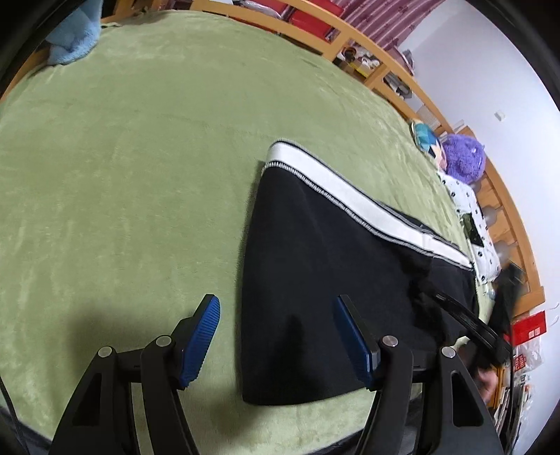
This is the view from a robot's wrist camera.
Input: Who is nearer to the camera, the point at (257, 372) or the point at (302, 242)? Use a full sentence.
Output: Between the point at (257, 372) and the point at (302, 242), the one closer to the camera is the point at (257, 372).
Input: Camera-to-point at (282, 375) range? Use a full sentence.
Output: The point at (282, 375) sits 0.151 metres from the camera.
Input: How far is the point at (302, 242) to the point at (282, 375)? Use a full sentence.
Output: The vector from the point at (302, 242) to the point at (282, 375) has a length of 0.123 metres.
Input: So is the point at (118, 254) further from the camera than 0.06 metres, would you say?
Output: Yes
Input: For this image, determine the depth of the point at (296, 109). Use a full sentence.
Output: The point at (296, 109) lies at roughly 0.368 metres from the camera.
